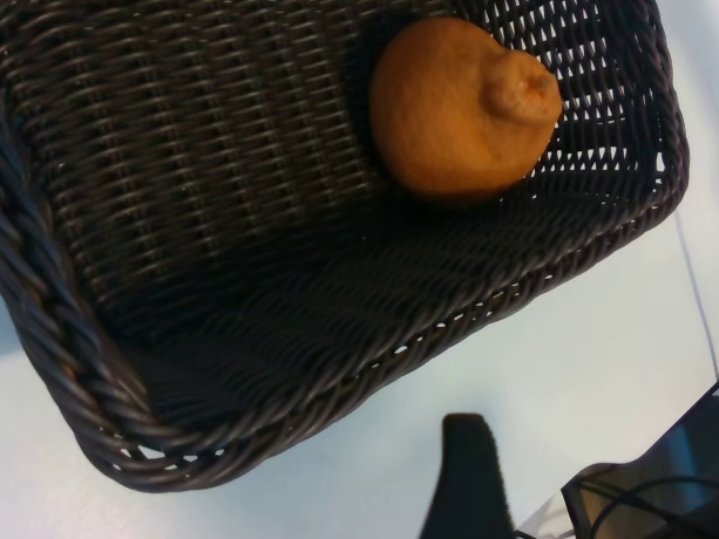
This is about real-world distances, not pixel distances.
The spot at column 466, row 400 is how far from the spot at column 388, row 231?
About 4.8 inches apart.
The spot at column 12, row 395 is how far from the spot at column 371, row 161?
About 6.3 inches apart.
The spot at column 508, row 409 is how far from the spot at column 72, row 2?
About 11.4 inches apart.
Need the closer of the spot at column 508, row 409 and the spot at column 388, row 231 to the camera.
The closer one is the spot at column 388, row 231.
Compared with the spot at column 466, row 400, is the spot at column 371, row 161 closer to the camera?
Yes
Hey, which is nearer the camera, the spot at column 391, row 425 or the spot at column 72, row 2?
Pretty sure it's the spot at column 72, row 2.
What's the z-distance of the spot at column 12, row 395 from the camera?
Its depth is about 8.4 inches.
